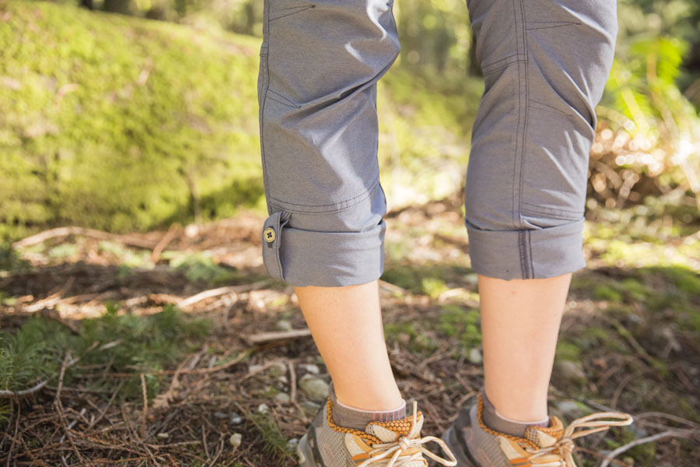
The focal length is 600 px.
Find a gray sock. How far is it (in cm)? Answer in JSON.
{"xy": [362, 415], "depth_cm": 76.5}
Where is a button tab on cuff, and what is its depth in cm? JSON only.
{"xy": [274, 243], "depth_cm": 69.5}
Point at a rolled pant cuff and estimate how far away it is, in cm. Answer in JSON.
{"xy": [323, 254], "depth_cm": 68.4}
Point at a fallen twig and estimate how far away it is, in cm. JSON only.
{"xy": [84, 233], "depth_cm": 176.6}
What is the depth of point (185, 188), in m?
1.991
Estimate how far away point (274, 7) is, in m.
0.684
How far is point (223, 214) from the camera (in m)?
2.075
